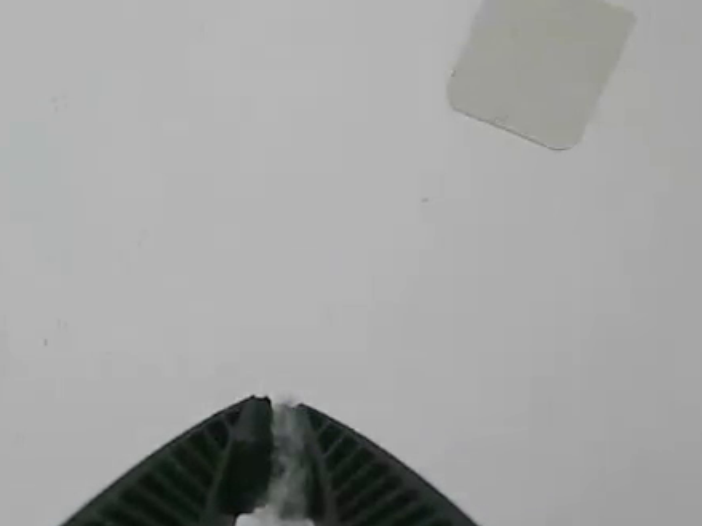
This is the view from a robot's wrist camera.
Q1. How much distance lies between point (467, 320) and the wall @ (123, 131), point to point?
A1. ~17.3 cm

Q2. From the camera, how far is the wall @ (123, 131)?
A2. Its depth is about 31.5 cm.

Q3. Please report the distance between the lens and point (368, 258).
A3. Around 31.7 cm.

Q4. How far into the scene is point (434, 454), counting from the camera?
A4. Roughly 32.9 cm from the viewpoint.

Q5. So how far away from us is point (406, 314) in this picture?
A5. Maybe 32.0 cm.

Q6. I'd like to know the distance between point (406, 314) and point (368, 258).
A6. 3.0 cm or so.

